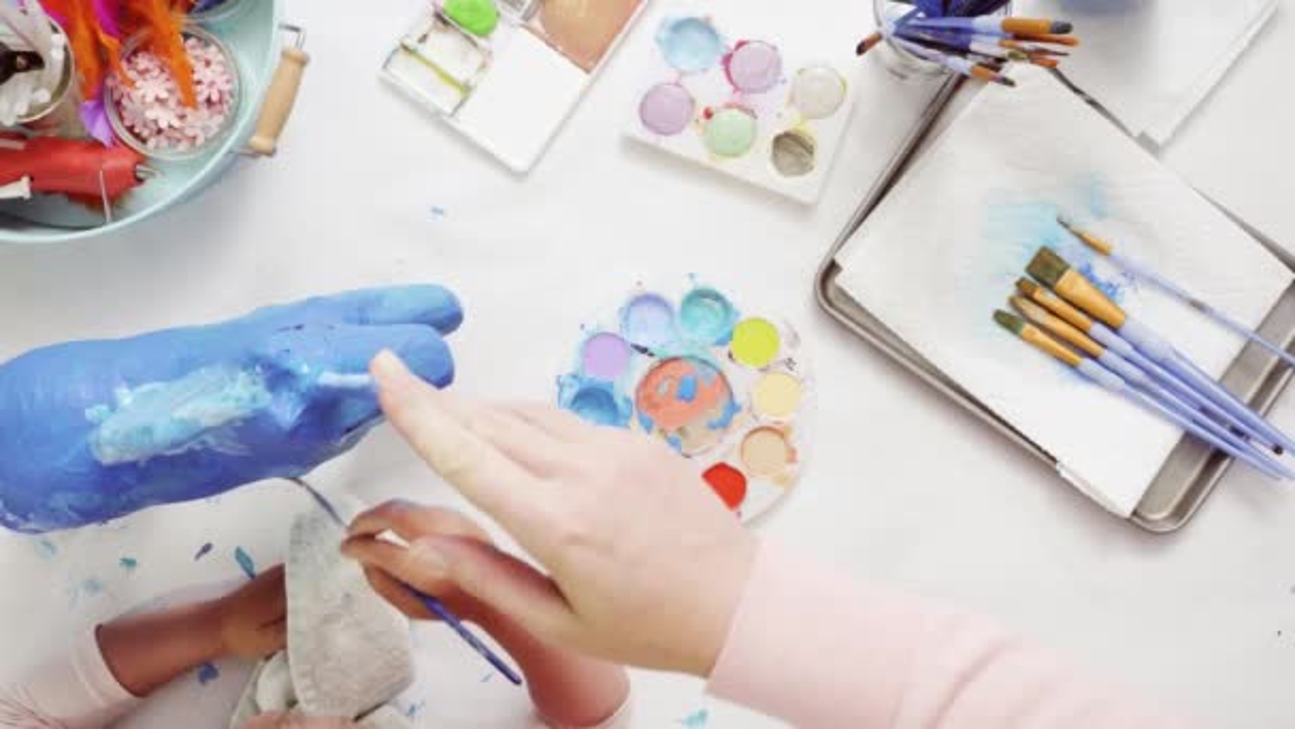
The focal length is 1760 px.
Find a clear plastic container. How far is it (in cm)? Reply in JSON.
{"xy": [171, 150], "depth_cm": 102.3}
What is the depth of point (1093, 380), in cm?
105.9
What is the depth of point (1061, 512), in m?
1.083
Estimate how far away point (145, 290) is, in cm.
107.2
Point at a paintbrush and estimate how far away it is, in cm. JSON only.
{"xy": [1117, 384], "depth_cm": 105.3}
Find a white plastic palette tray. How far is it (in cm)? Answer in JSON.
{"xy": [742, 105], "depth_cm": 107.7}
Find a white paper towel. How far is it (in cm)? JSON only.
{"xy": [1002, 231], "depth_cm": 106.4}
